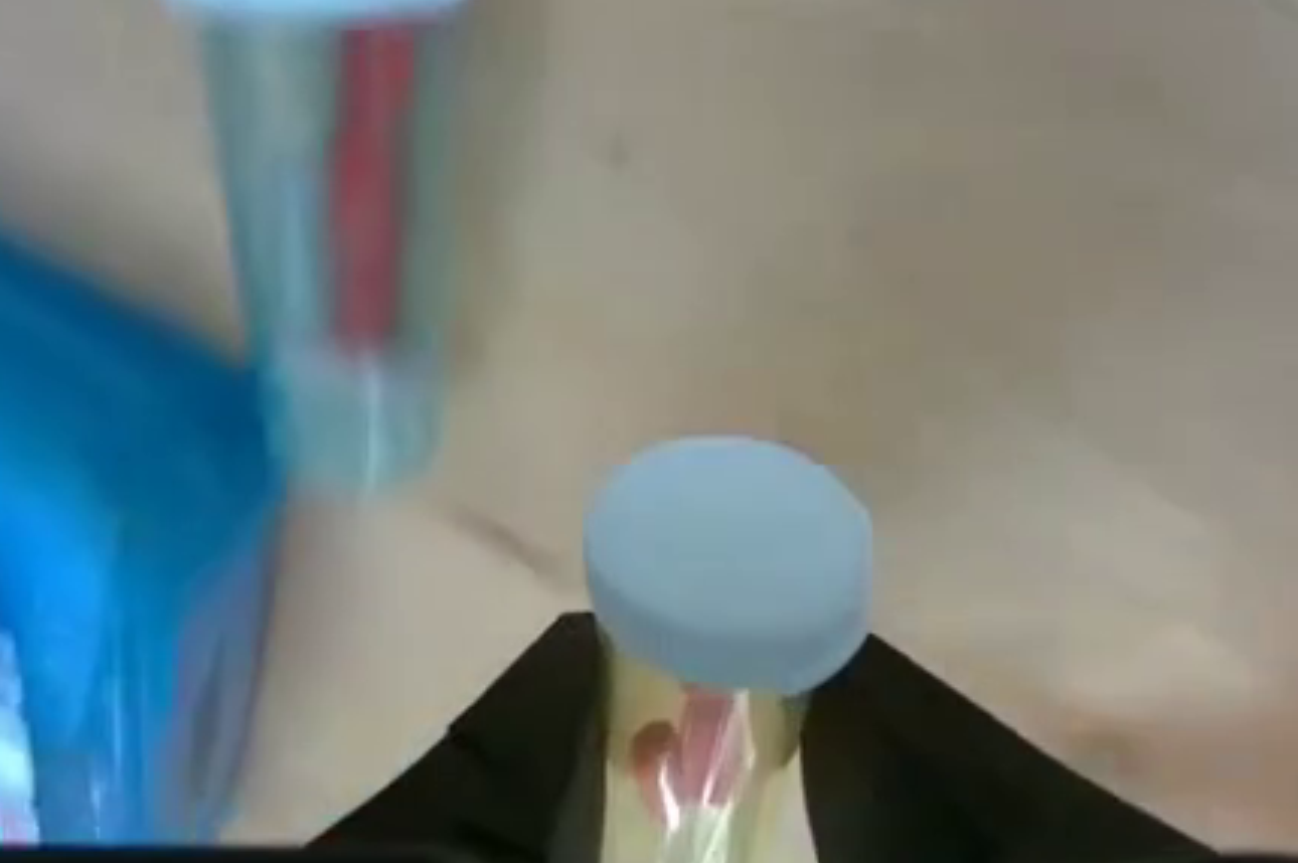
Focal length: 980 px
1. the white cap located at x=725, y=541, width
Roughly 2.6 centimeters.
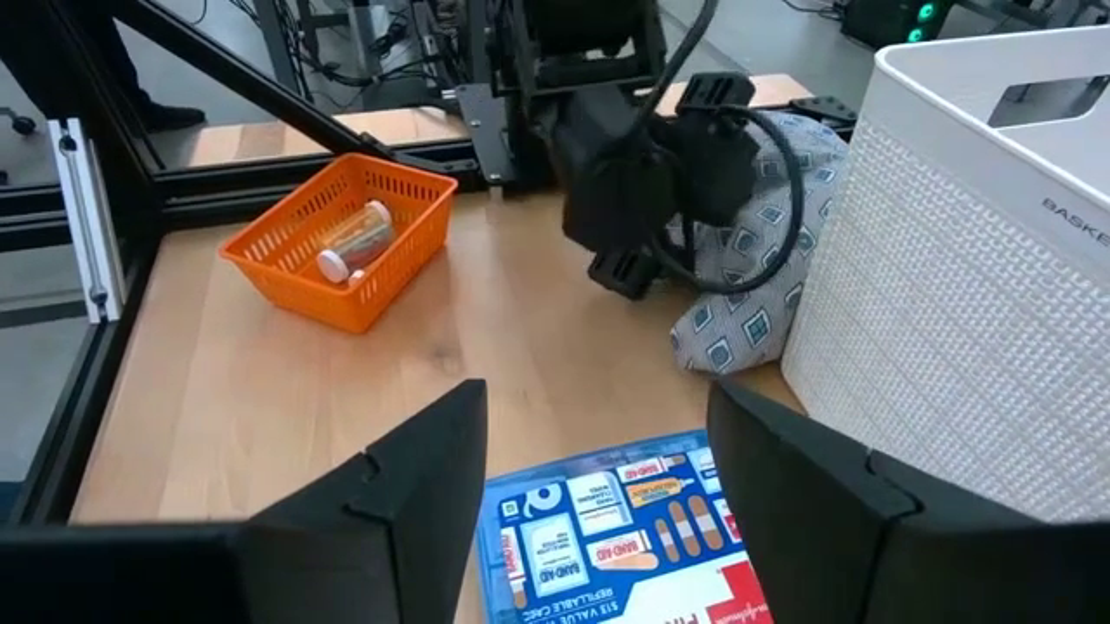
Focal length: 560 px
2. the orange basket located at x=271, y=250, width
Roughly 15.6 centimeters.
